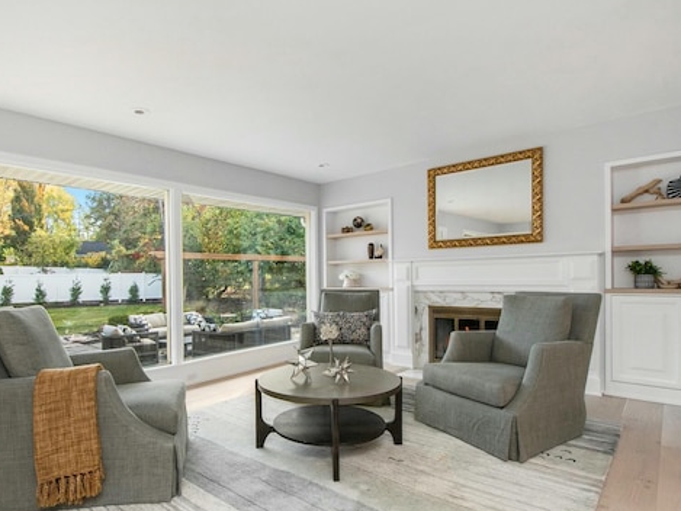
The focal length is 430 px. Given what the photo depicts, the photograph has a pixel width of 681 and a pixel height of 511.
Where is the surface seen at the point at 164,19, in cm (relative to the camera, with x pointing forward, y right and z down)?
(216, -90, -120)

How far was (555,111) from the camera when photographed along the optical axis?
3712 millimetres

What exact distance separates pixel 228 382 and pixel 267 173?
101 inches

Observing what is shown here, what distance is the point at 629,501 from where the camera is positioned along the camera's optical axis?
216 cm

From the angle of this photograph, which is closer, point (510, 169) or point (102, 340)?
point (102, 340)

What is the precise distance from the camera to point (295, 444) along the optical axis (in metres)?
2.71

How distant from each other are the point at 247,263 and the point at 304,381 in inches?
106

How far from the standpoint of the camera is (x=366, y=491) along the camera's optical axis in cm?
214

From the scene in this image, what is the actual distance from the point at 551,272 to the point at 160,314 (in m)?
3.81

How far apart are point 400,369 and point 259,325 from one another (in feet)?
5.77

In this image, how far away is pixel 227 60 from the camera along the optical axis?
259cm

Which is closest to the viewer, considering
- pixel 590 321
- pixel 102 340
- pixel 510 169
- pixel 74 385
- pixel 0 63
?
pixel 74 385

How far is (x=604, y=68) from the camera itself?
9.77 feet

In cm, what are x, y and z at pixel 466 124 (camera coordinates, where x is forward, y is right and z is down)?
(392, 109, -115)

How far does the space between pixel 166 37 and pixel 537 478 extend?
3.12 meters

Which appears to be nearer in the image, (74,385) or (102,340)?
(74,385)

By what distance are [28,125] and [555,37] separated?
372cm

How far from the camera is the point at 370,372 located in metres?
2.97

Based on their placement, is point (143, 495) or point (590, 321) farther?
point (590, 321)

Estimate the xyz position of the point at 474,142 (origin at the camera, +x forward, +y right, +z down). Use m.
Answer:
(4.49, 1.32, -1.12)

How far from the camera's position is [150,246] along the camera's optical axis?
4.13 m

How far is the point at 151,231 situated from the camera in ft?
13.6

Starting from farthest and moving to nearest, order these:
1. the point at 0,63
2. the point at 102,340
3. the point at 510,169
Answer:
the point at 510,169 → the point at 102,340 → the point at 0,63
